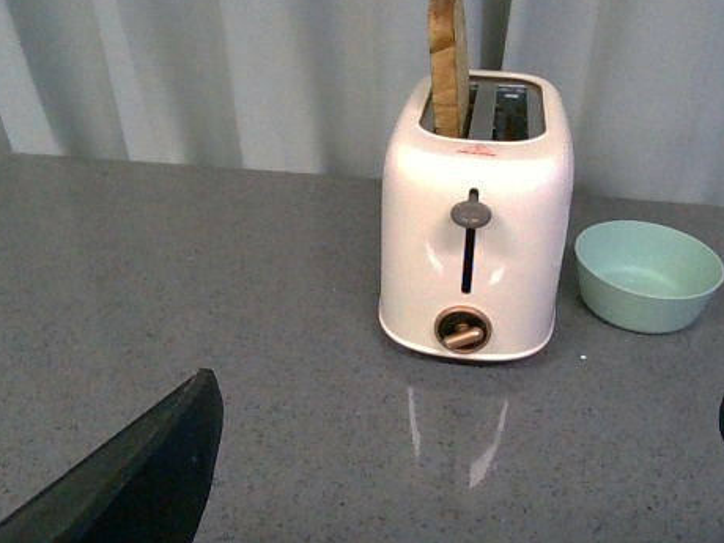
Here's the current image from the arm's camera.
Compared with the fingertips, the white pop-up toaster located at column 474, row 240 sits off to the side by 3.1 cm to the right.
Distance from the fingertips to the brown slice located at column 450, row 57: 35.5 cm.
In the pointing direction, the distance still to close between the jaws and the white pop-up toaster located at column 474, row 240 is 26.7 cm.
